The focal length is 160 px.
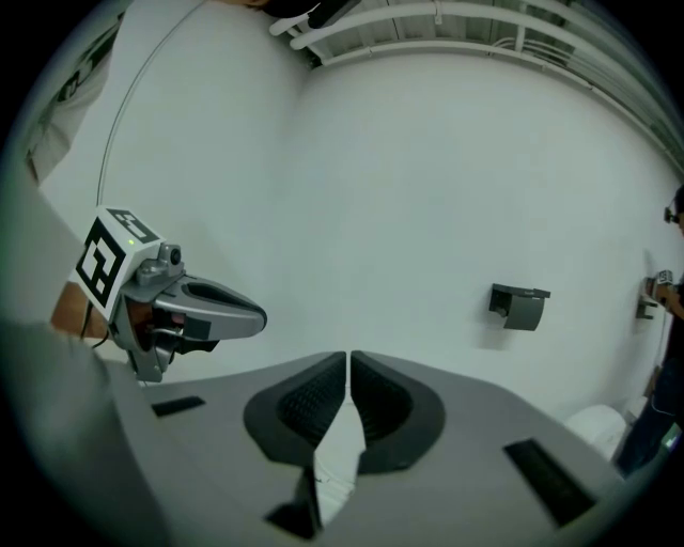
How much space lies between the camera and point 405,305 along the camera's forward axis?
56.9 cm

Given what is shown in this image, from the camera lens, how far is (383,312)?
0.601m

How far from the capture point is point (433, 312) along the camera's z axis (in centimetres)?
53.0

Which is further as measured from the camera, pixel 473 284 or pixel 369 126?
pixel 369 126

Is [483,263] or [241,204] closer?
[483,263]

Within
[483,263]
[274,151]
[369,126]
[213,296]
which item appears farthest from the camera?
[274,151]

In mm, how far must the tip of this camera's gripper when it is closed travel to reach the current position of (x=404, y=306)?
517

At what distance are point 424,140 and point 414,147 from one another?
0.060 metres

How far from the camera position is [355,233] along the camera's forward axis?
63.8 centimetres

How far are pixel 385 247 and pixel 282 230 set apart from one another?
53.4 cm

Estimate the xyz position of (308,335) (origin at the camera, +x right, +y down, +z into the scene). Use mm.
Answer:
(-191, 308, 739)

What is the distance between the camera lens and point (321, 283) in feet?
2.313

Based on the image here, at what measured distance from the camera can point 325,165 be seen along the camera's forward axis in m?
0.687

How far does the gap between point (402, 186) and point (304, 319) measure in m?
0.729

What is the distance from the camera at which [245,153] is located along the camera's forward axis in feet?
1.889

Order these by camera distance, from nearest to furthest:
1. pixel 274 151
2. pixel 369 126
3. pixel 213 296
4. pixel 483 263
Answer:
1. pixel 213 296
2. pixel 483 263
3. pixel 369 126
4. pixel 274 151

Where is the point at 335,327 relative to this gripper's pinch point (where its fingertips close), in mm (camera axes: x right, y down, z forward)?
(-48, 187, 575)

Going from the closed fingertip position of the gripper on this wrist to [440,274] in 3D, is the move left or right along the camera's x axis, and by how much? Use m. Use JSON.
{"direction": "right", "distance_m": 0.335}

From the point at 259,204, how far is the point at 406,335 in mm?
907

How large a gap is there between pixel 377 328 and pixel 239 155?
97.7 cm

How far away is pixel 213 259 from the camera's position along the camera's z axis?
0.543 metres

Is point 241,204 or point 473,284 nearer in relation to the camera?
point 473,284

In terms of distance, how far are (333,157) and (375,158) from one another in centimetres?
21.0

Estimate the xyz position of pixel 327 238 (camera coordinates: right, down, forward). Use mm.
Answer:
(-87, -149, 687)

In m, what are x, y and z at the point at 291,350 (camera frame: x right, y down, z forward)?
(-0.303, 0.421, 0.788)

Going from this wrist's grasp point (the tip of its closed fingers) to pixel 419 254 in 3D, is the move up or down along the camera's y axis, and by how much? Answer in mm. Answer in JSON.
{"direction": "up", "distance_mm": 118}

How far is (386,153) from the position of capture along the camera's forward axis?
57.5cm
